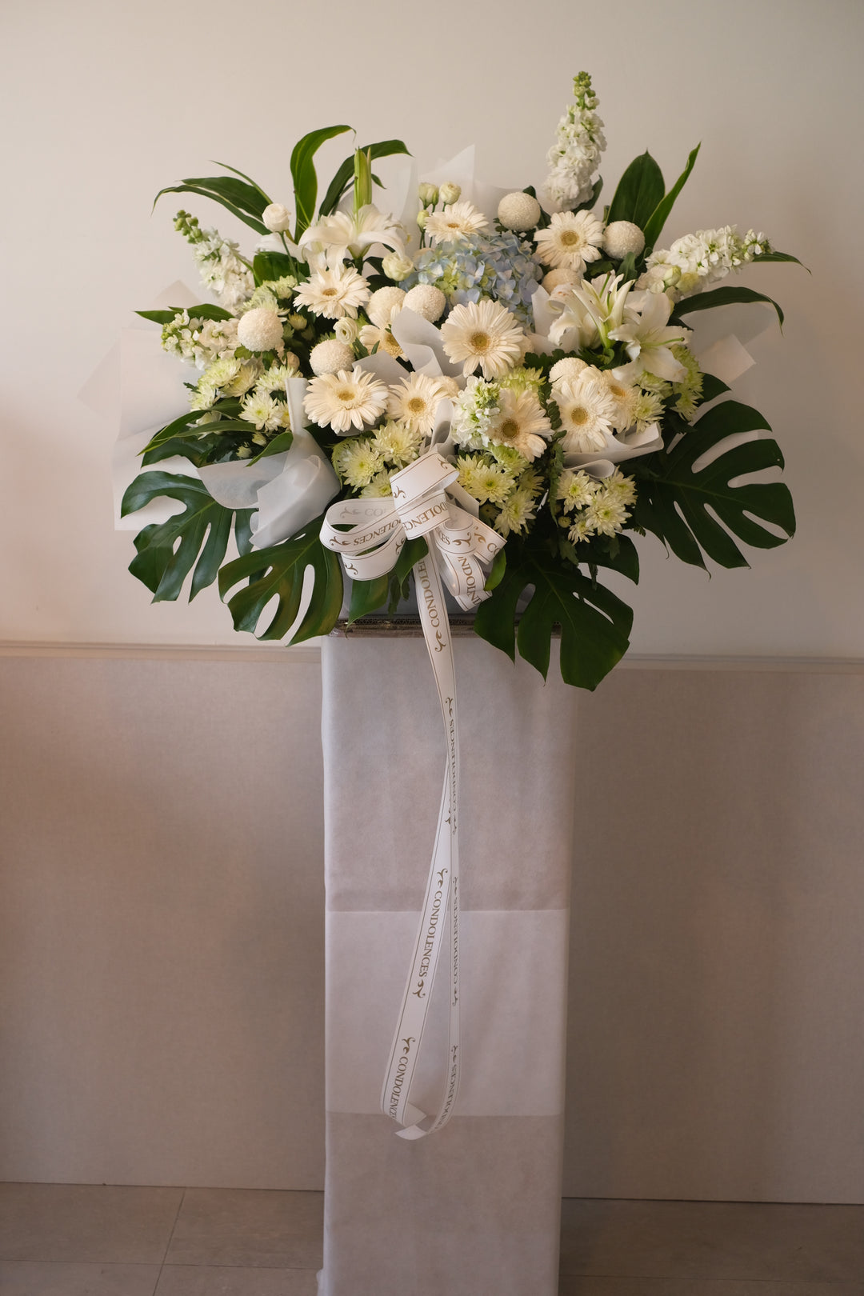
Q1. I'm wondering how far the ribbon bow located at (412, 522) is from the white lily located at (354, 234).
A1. 0.41 m

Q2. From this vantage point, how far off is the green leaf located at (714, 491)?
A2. 1.83 m

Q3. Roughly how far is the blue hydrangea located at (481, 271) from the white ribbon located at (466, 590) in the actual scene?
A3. 0.39 m

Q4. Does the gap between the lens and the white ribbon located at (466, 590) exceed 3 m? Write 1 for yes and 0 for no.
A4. 0

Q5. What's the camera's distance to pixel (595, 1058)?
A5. 2.47 m

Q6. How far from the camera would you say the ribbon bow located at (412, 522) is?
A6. 1.59 m

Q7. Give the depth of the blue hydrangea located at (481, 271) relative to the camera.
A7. 1.65 m

